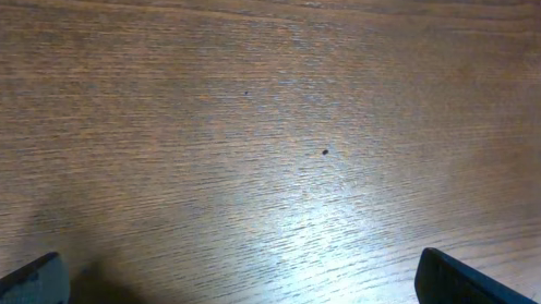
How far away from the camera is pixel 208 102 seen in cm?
14.8

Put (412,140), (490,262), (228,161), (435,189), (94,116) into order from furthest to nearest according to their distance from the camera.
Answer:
(490,262) → (435,189) → (412,140) → (228,161) → (94,116)

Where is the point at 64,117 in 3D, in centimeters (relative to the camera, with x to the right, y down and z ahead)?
(-7.7, -1.3, 12.6)

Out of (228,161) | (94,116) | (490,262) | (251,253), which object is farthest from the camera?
(490,262)

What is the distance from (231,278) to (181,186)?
0.197 feet

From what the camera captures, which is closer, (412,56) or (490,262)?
(412,56)

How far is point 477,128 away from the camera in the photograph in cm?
22.3

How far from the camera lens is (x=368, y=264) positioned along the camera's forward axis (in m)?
0.222

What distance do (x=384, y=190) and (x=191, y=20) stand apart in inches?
5.53

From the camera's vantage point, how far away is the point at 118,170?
0.462ft

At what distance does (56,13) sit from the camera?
11.5 centimetres

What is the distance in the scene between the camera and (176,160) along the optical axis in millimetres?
150

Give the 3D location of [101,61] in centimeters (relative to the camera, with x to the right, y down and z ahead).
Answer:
(-6.2, -3.3, 12.6)

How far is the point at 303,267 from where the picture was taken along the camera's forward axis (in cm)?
20.1

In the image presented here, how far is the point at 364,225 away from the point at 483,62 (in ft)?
0.374

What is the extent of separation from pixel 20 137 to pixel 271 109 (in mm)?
100

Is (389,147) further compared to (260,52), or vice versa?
(389,147)

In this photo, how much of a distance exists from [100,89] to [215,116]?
4.7cm

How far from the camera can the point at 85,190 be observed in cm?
13.8

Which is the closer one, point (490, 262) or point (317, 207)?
point (317, 207)

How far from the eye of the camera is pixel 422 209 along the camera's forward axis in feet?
0.743

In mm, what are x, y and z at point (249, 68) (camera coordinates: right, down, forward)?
(-9, -36, 150)

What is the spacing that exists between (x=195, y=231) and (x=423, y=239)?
0.500 feet
